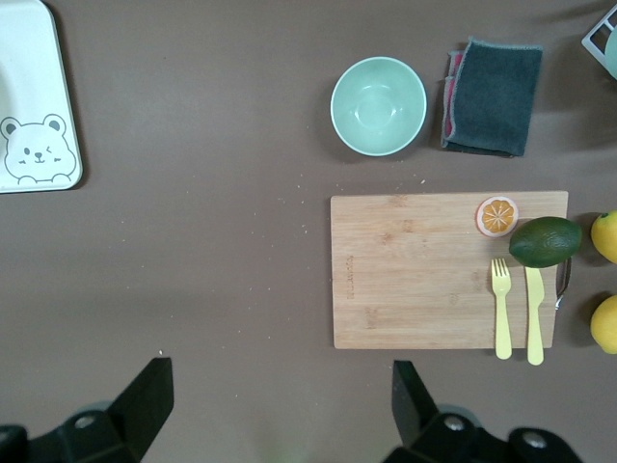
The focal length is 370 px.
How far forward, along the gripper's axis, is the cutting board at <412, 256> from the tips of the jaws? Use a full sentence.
The axial distance from the jaws to the cutting board at <412, 256> is 37.9 cm.
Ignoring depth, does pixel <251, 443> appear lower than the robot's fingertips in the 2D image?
Yes.
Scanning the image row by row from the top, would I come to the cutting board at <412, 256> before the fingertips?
Yes.
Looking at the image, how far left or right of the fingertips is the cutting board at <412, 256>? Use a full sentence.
The lateral shift required before the jaws line up with the cutting board at <412, 256> is 16.2 cm to the right.
